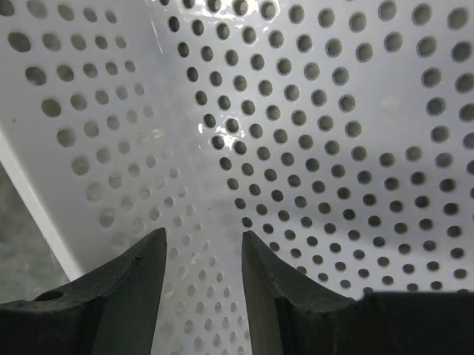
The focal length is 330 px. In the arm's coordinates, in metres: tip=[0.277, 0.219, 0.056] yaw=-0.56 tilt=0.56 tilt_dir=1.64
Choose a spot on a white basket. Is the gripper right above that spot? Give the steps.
White basket: pixel (308, 122)
Where the gripper would land: (231, 199)
Error right in the image ≈ 0.038 m
Error up in the image ≈ 0.047 m
Image right, in the arm's axes = (cos(yaw), sin(yaw)) = (cos(-0.56), sin(-0.56)) = (0.847, -0.531)
Image up, in the arm's axes = (-sin(yaw), cos(yaw)) = (0.531, 0.847)
Move = error right × image right + error up × image up = 0.038 × (0.847, -0.531) + 0.047 × (0.531, 0.847) = (0.057, 0.020) m
New position = tip + move = (0.277, 0.219) + (0.057, 0.020) = (0.334, 0.239) m
Distance to move = √(0.057² + 0.020²) = 0.060 m
Lined up (within 0.02 m)? 0.060 ≥ 0.02, so no
